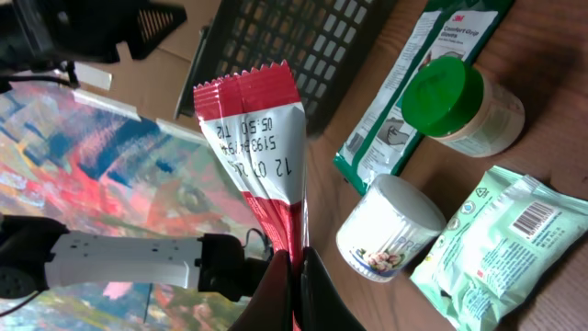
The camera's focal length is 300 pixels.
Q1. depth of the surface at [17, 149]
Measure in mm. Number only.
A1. 902

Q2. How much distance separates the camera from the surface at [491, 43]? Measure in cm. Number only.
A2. 31.5

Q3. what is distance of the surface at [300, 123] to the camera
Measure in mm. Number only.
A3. 80

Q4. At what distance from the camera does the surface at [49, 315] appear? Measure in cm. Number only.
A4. 124.4

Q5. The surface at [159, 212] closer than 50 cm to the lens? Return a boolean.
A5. false

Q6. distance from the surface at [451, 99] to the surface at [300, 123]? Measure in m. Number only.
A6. 0.198

